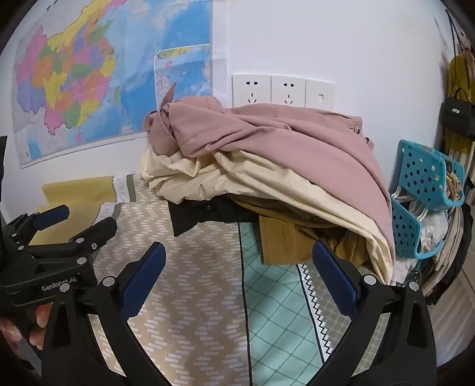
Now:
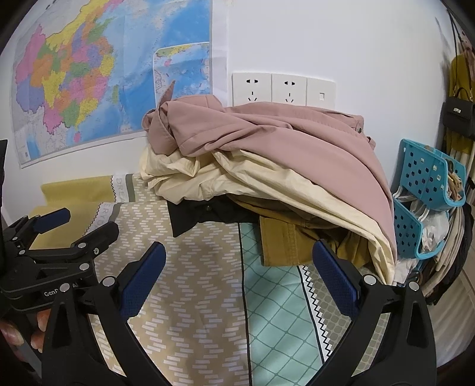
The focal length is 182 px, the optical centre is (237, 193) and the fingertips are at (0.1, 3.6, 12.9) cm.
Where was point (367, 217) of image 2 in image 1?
[365, 216]
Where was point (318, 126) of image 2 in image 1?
[316, 127]
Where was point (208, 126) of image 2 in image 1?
[209, 127]
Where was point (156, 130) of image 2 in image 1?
[158, 131]
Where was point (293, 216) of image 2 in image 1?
[292, 215]
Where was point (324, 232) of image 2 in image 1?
[323, 231]
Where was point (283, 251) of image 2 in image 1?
[282, 250]
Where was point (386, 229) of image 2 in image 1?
[384, 228]
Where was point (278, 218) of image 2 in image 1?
[277, 217]
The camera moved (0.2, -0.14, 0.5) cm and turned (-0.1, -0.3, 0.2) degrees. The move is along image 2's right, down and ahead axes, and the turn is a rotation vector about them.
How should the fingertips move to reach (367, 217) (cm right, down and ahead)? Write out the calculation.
In image 1: (365, 216)
Lens distortion: too large to triangulate
Depth by eye ≈ 17.8 cm
Right of the camera ≈ 15.8 cm
Down from the camera ≈ 3.0 cm
Offset = (right, down, depth) - fingertips = (15.8, 3.0, 17.8) - (0.1, 3.6, 12.9) = (15.7, -0.6, 4.9) cm
Between the fingers? no
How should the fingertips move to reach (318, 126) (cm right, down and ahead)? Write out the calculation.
In image 1: (316, 127)
Lens distortion: too large to triangulate
Depth by eye ≈ 24.9 cm
Right of the camera ≈ 12.5 cm
Down from the camera ≈ -10.4 cm
Offset = (right, down, depth) - fingertips = (12.5, -10.4, 24.9) - (0.1, 3.6, 12.9) = (12.4, -14.0, 12.0) cm
Between the fingers? no
